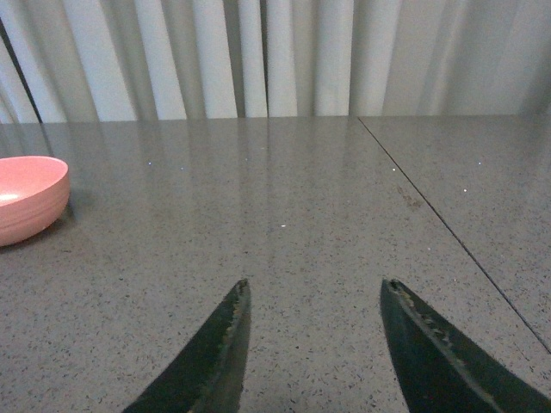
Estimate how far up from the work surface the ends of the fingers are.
The tool tip's height over the work surface is 4.9 inches.

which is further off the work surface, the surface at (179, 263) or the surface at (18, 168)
Of the surface at (179, 263) and the surface at (18, 168), the surface at (18, 168) is higher.

